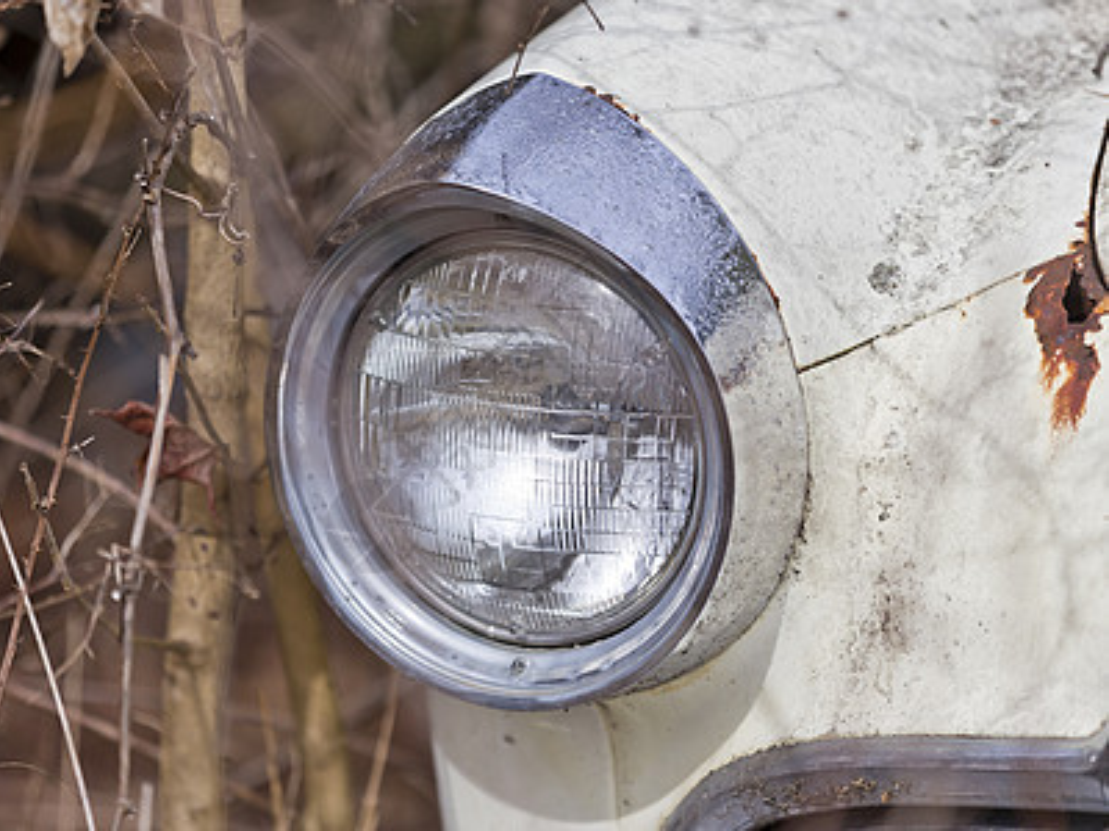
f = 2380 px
Could you tell me the width of the chrome trim near (x=675, y=258)? No need to be exact.
=> 21 cm
The dead leaf near (x=176, y=447) — depth? No need to be exact.
=> 121 cm
I'm curious how wide the glass lens surface is. No need to be exact.
=> 18 cm
the dead leaf near (x=176, y=447), width
No need to be exact.
=> 3 cm
